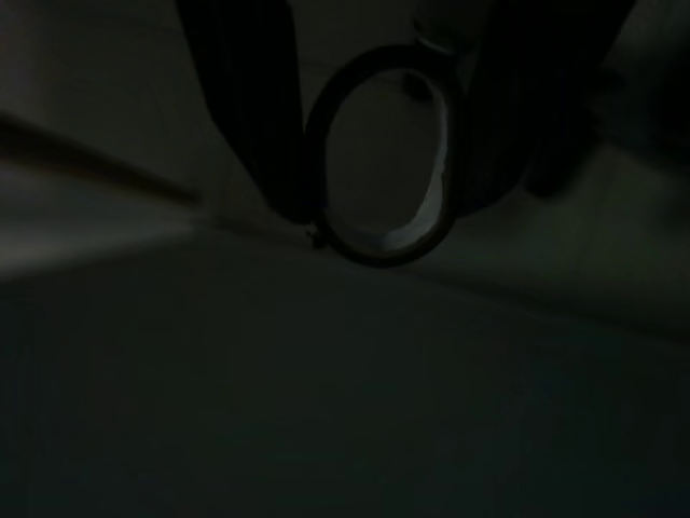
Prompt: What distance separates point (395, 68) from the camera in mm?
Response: ~91 millimeters

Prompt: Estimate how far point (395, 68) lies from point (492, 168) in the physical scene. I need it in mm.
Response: ~31 millimeters

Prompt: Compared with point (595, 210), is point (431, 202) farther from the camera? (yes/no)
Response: no

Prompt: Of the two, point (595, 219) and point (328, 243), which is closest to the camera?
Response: point (328, 243)

